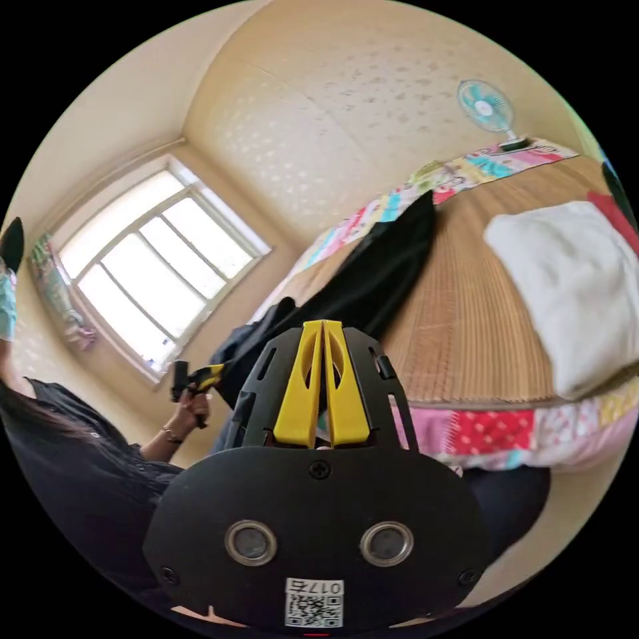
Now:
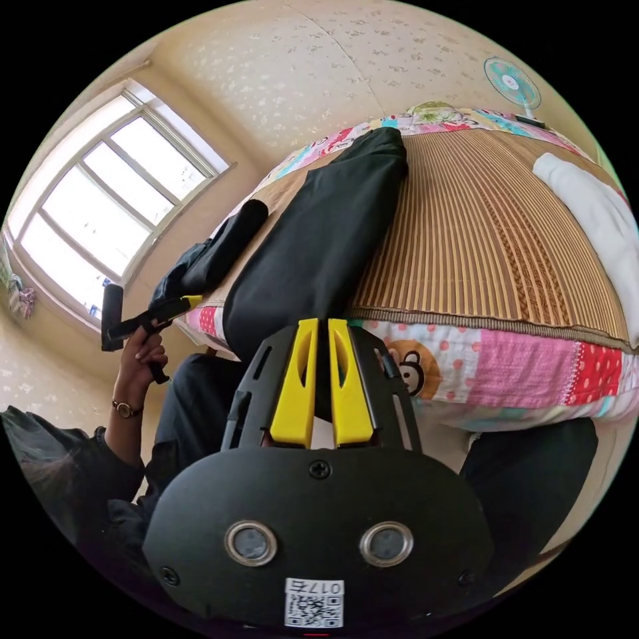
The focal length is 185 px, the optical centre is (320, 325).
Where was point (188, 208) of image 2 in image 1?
[237, 286]
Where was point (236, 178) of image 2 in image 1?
[276, 260]
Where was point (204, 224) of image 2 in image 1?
[250, 302]
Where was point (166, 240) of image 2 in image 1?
[218, 313]
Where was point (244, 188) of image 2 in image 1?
[283, 269]
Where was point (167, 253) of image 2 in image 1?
[220, 324]
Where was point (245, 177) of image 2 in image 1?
[284, 259]
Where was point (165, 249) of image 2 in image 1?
[218, 321]
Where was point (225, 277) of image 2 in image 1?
hidden
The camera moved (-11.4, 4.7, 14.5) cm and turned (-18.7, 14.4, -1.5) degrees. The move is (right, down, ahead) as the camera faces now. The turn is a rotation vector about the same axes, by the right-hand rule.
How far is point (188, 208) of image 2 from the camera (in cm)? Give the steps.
In image 1: (237, 286)
Lens distortion: too large to triangulate
Estimated depth ≈ 106.6 cm
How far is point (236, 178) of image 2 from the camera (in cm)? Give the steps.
In image 1: (276, 260)
Lens distortion: too large to triangulate
Estimated depth ≈ 124.9 cm
